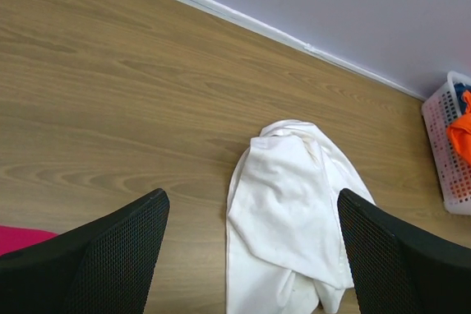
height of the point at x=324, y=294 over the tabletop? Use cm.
1.7 centimeters

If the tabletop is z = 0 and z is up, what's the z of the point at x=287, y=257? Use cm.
1.7 centimeters

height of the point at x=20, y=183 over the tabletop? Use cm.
0.0 centimeters

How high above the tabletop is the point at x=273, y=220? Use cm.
2.7 centimeters

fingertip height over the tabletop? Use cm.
27.4 centimeters

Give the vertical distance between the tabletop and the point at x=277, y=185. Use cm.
5.1 centimeters

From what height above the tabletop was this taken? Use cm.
40.2 centimeters

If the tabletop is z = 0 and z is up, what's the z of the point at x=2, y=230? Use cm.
2.2 centimeters

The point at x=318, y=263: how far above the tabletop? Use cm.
2.8 centimeters

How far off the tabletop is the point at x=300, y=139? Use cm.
7.1 centimeters

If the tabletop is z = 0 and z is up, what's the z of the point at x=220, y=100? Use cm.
0.0 centimeters

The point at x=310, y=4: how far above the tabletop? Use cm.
7.8 centimeters

